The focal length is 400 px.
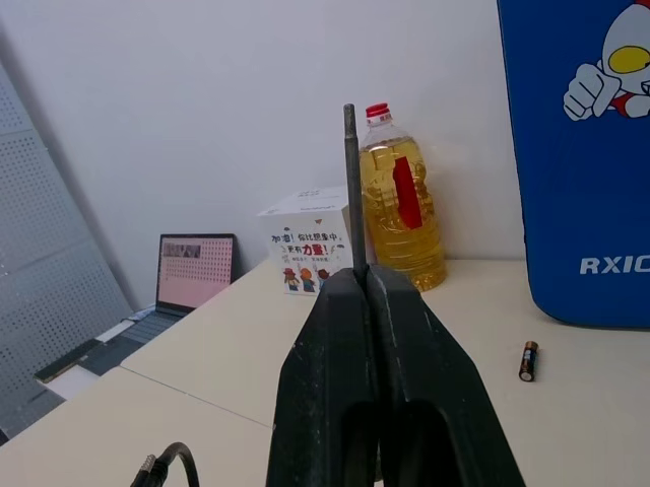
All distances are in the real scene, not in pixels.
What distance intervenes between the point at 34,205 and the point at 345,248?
112.6 cm

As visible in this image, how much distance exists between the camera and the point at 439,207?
2.010 ft

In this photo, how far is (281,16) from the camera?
2.051ft

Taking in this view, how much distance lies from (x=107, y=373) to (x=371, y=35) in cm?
63.1

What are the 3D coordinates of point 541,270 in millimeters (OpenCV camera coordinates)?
(236, 30, 418)

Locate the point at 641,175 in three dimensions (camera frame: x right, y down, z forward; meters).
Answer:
(0.285, -0.059, 0.347)

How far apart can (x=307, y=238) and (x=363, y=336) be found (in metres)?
0.536

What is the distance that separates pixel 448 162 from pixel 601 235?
9.49 inches

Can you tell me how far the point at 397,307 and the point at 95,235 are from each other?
4.820ft

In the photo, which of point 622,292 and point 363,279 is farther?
point 622,292

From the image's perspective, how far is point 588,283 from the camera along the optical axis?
15.82 inches

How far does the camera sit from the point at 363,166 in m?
0.553

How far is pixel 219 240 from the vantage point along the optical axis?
0.940 m

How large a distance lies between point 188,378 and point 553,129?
20.11 inches

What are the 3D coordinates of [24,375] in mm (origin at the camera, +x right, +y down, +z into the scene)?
(-891, 406, 1183)

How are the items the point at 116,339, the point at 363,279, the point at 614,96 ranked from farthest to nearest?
the point at 116,339 → the point at 614,96 → the point at 363,279

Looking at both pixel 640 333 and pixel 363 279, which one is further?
pixel 640 333

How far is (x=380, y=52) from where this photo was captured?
563 mm

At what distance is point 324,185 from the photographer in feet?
2.383

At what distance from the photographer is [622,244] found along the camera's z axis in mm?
375

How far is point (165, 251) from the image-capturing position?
108.1 centimetres

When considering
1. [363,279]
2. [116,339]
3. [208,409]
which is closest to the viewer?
[363,279]

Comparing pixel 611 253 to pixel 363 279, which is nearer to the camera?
pixel 363 279
